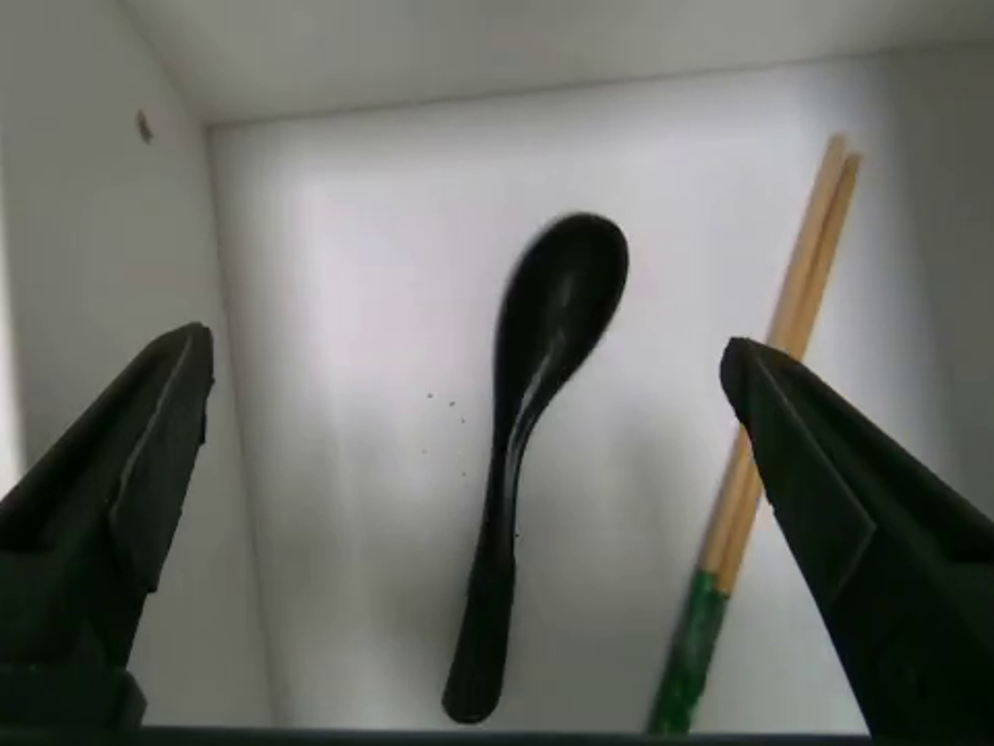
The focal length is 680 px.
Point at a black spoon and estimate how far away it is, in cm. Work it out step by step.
Location: (564, 289)
Opposite edges: (447, 677), (588, 213)
Size in the image = sqrt((588 - 447)^2 + (677 - 213)^2) = 485 px
Actual size: about 16.6 cm
Distance = focal length * actual size / size in the image = 680 * 16.6 / 485 = 23.3 cm
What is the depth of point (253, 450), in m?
0.235
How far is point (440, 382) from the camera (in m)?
0.237
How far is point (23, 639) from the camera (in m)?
0.063
